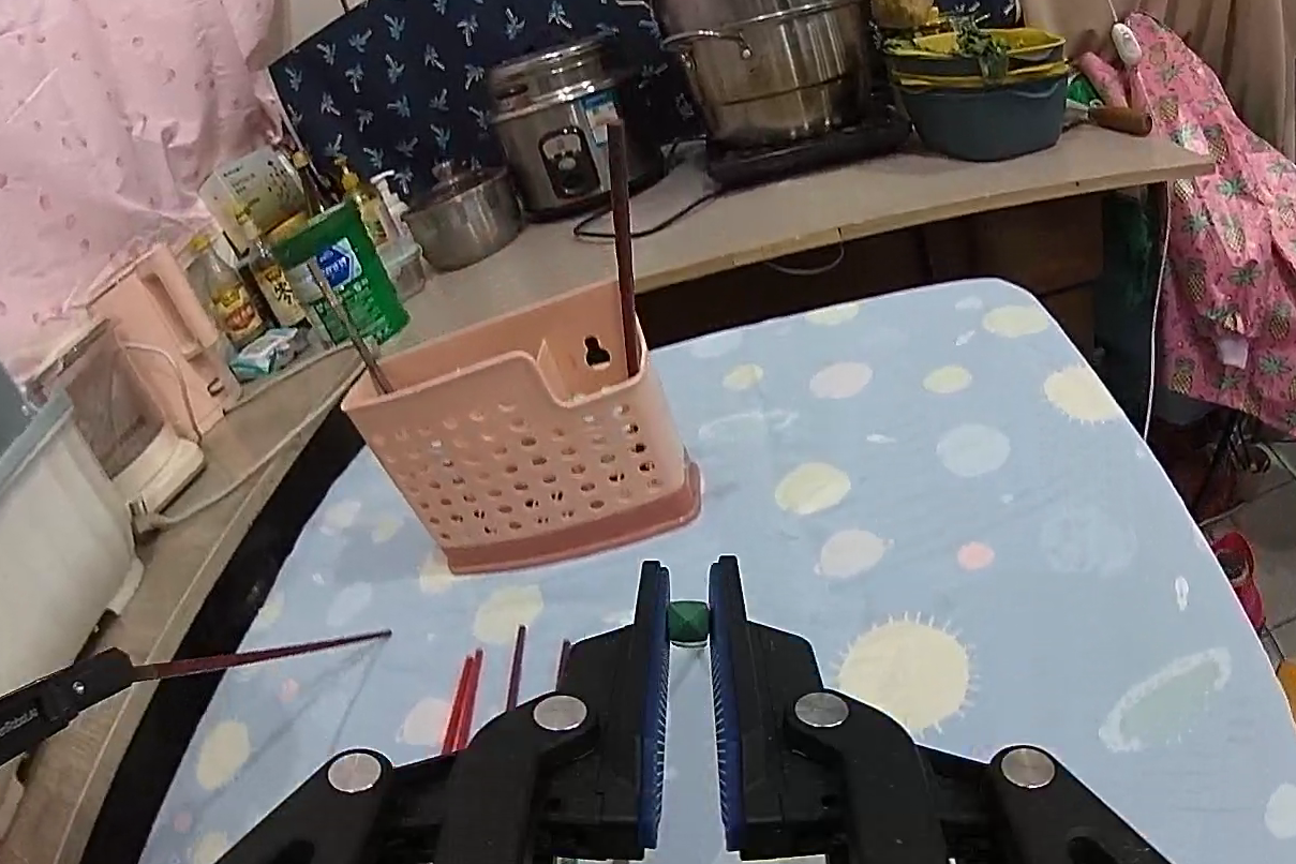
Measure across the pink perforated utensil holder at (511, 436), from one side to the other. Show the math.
Actual size ≈ 16.0 cm
Edge pixels: (480, 323), (561, 558)
Apparent size = sqrt((561 - 480)^2 + (558 - 323)^2) = 249 px
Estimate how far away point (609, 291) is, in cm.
38.8
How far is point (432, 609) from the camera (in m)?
0.417
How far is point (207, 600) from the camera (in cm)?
48.0
